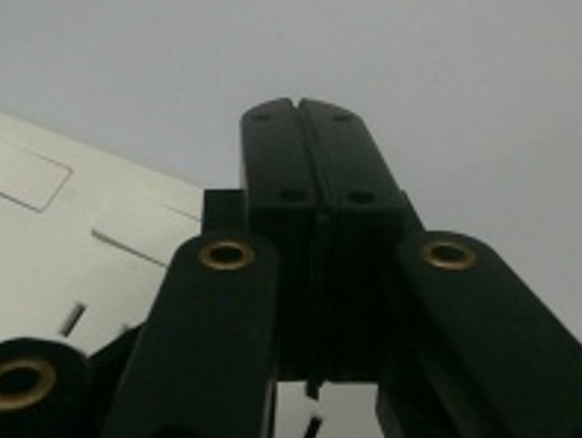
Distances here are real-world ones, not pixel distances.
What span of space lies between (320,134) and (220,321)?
50 millimetres

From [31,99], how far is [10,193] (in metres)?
0.067

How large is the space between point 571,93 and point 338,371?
0.475 feet

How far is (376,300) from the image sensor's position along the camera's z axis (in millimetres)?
90

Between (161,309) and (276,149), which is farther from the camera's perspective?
(276,149)

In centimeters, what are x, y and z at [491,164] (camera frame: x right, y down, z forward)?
(5.8, -1.6, 18.8)

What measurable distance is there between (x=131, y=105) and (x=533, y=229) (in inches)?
5.05

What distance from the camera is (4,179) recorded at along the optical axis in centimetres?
15.9

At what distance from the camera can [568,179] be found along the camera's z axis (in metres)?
0.185

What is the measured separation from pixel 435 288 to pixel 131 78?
16.6 centimetres

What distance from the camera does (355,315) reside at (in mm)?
91

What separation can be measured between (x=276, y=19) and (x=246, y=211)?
15.0 centimetres

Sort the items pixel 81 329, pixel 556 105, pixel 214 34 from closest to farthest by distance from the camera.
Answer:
pixel 81 329 → pixel 556 105 → pixel 214 34

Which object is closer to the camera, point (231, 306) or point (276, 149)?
point (231, 306)

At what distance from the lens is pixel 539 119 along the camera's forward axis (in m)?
0.195

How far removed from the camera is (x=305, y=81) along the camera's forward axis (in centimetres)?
20.8

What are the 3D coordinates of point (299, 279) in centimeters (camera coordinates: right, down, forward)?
(0.1, 0.8, 9.0)

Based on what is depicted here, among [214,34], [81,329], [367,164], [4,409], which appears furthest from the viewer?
[214,34]

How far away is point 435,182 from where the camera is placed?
0.187 meters

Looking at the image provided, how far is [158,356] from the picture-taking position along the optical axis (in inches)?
2.44

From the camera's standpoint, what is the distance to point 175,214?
0.499 ft

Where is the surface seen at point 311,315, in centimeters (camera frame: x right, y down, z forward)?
(0.3, 1.3, 9.1)

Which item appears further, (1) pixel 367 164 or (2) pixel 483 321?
(1) pixel 367 164
